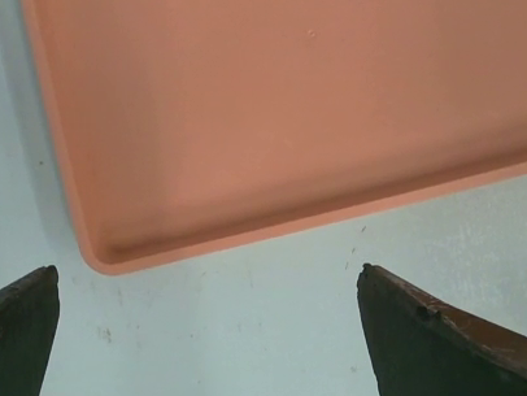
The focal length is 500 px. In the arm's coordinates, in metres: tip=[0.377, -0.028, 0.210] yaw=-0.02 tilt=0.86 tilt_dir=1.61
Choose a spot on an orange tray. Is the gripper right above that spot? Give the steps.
Orange tray: pixel (314, 73)
Spot straight below the gripper: (227, 240)
Gap right in the picture ≈ 0.055 m
Gap up in the picture ≈ 0.103 m
Picture right, in the arm's axes = (cos(yaw), sin(yaw)) = (cos(-0.02), sin(-0.02)) = (1.000, -0.020)
Picture up, in the arm's axes = (-sin(yaw), cos(yaw)) = (0.020, 1.000)
Move = gap right * picture right + gap up * picture up = 0.055 * (1.000, -0.020) + 0.103 * (0.020, 1.000) = (0.057, 0.102) m
Goal = tip + move = (0.377, -0.028) + (0.057, 0.102) = (0.434, 0.074) m
Distance to move = sqrt(0.057^2 + 0.102^2) = 0.117 m
Lined up (within 0.02 m)? 0.117 >= 0.02, so no
